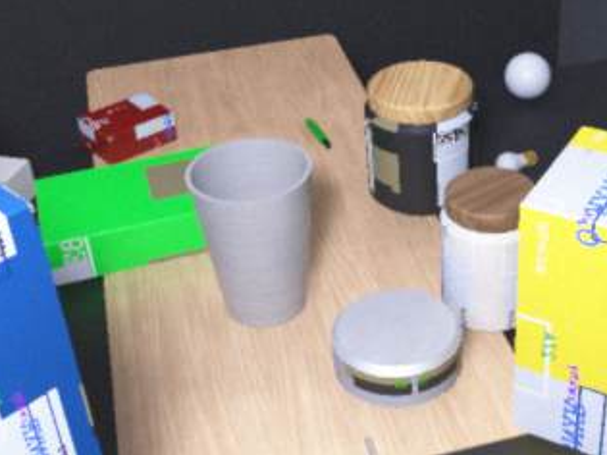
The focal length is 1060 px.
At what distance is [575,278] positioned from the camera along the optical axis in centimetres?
55.5

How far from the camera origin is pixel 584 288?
55.5cm

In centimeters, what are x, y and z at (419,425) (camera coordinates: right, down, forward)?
(7.2, 12.3, 65.3)

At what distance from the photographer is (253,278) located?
71.3 cm

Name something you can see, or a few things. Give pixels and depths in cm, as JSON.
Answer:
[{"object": "box", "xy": [128, 128], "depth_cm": 93.9}, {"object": "can", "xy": [397, 347], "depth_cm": 66.1}]

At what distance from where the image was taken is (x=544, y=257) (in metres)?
0.559

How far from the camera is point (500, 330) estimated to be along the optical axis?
0.709 m

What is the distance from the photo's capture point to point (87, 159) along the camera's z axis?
0.963 m

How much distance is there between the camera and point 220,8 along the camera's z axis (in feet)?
4.287

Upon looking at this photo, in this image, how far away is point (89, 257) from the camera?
0.800 m

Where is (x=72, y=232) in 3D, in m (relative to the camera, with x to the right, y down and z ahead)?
(-0.170, 0.003, 0.796)
